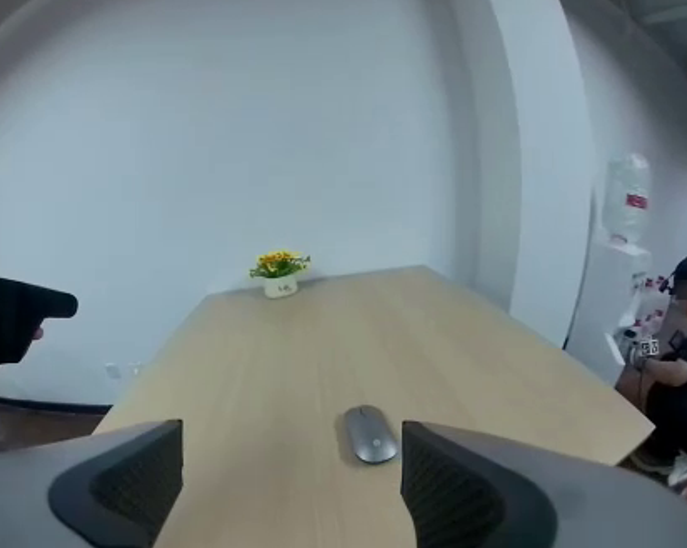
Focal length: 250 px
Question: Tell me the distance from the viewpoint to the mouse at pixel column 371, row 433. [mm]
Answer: 318 mm

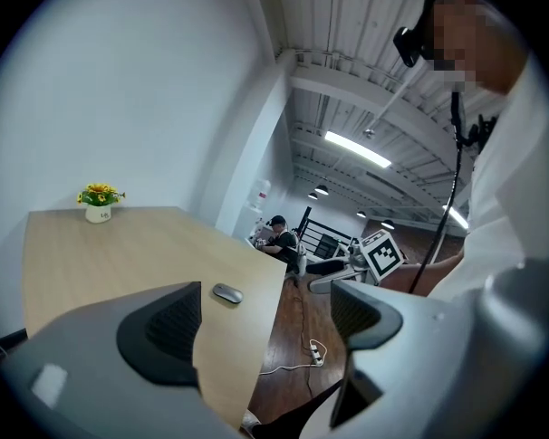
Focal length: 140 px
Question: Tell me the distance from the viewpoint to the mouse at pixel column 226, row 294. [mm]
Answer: 407 mm

